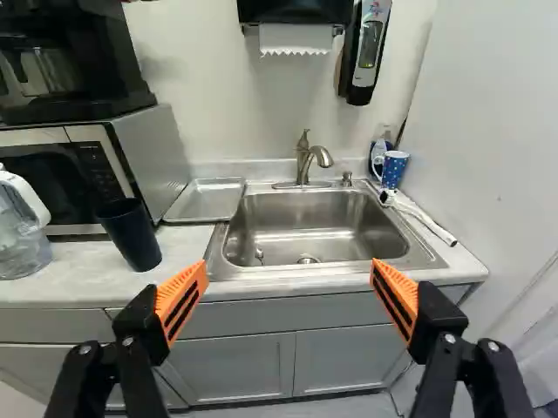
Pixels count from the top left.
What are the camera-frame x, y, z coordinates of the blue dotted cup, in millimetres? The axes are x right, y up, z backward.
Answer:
[419, 226, -813]
